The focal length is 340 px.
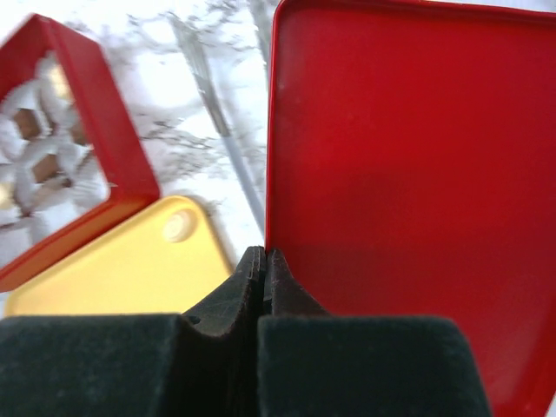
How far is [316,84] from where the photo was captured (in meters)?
0.133

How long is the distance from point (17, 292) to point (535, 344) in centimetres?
50.6

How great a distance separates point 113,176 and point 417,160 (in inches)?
9.89

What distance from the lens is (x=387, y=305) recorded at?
15.8 cm

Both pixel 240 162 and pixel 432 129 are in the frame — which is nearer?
pixel 432 129

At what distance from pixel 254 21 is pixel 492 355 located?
12.15 inches

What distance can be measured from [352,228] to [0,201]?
44.2cm

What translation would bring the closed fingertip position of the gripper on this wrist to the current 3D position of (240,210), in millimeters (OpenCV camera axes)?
(-31, -20, 166)

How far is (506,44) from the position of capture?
0.132 metres

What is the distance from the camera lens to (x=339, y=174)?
14.3 cm

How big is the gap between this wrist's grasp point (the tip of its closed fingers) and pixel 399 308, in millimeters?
68

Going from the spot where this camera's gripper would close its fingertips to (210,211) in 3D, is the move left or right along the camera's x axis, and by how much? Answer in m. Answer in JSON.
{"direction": "left", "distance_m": 0.061}

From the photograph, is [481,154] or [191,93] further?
[191,93]

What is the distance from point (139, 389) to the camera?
3.0cm

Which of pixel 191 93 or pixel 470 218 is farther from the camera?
pixel 191 93

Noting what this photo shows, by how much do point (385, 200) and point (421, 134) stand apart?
0.031 meters

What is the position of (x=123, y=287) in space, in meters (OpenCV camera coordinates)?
(-0.166, 0.080, 0.358)

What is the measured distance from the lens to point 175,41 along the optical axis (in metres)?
0.335

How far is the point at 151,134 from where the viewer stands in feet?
1.136

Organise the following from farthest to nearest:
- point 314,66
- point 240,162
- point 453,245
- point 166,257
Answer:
1. point 166,257
2. point 240,162
3. point 453,245
4. point 314,66

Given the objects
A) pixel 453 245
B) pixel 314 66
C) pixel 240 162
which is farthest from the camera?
pixel 240 162

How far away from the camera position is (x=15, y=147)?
399 millimetres

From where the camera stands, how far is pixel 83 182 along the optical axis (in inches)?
13.83

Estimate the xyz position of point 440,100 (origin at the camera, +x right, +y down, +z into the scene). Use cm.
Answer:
(6.5, -4.5, 13.6)

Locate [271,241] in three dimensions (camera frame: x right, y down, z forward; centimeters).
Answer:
(-0.4, 1.3, 14.9)

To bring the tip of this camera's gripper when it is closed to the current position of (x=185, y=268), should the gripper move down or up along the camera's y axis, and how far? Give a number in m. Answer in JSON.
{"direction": "down", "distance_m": 0.037}

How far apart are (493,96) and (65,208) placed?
41.1 centimetres
